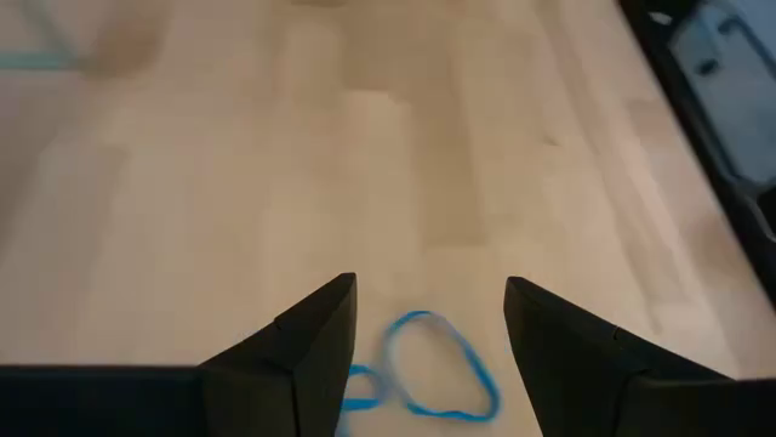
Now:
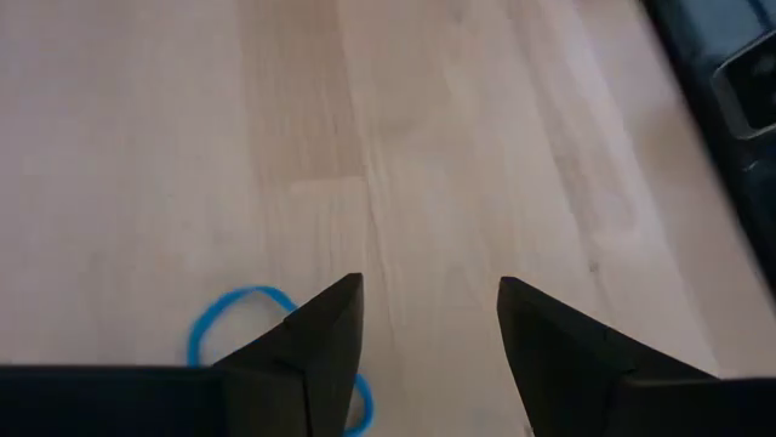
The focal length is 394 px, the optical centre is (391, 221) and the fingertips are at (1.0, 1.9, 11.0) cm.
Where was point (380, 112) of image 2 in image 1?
[497, 205]
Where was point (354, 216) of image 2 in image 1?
[483, 272]
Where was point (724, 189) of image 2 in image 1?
[764, 285]
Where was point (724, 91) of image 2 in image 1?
[757, 209]
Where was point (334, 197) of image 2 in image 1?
[470, 258]
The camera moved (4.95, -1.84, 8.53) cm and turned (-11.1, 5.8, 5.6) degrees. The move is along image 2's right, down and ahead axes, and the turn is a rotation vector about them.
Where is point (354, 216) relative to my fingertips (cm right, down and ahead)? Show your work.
Same point in image 1: (483, 272)
Lens distortion: small
With the camera's turn undone = (483, 272) rotated by (11.1, -5.8, -5.6) degrees = (442, 188)
Parallax in x = 442 − 354 = 88 px
Pixels from centre = 442 − 391 = 51 px
Depth = (focal length × move right − pixels from centre × move ahead) / parallax = (394 × 4.95 − 51 × 8.53) / 88 = (1950.3 − 435.03) / 88 = 1515.27 / 88 = 17.2 cm
Right of the camera = (x − centre x) × depth / focal length = (354 − 391) × 17.2 / 394 = -1.6 cm
Down from the camera = (y − centre y) × depth / focal length = (216 − 221) × 17.2 / 394 = -0.2 cm
Offset = (right, down, depth) − fingertips = (-1.6, -0.2, 17.2) − (1.0, 1.9, 11.0) = (-2.6, -2.1, 6.2) cm
Would closing now pinch that exact spot? no
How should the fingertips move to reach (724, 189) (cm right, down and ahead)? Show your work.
Same point in image 1: (764, 285)
Lens distortion: small
With the camera's turn undone = (764, 285) rotated by (11.1, -5.8, -5.6) degrees = (694, 174)
Parallax in x = 694 − 724 = -30 px
Pixels from centre = 694 − 391 = 303 px
Depth = (focal length × move right − pixels from centre × move ahead) / parallax = (394 × 4.95 − 303 × 8.53) / (-30) = (1950.3 − 2584.59) / (-30) = -634.29 / (-30) = 21.1 cm
Right of the camera ≈ 18.1 cm
Down from the camera ≈ -1.7 cm
Offset = (right, down, depth) − fingertips = (18.1, -1.7, 21.1) − (1.0, 1.9, 11.0) = (17.1, -3.6, 10.1) cm
Would closing now pinch that exact spot? no
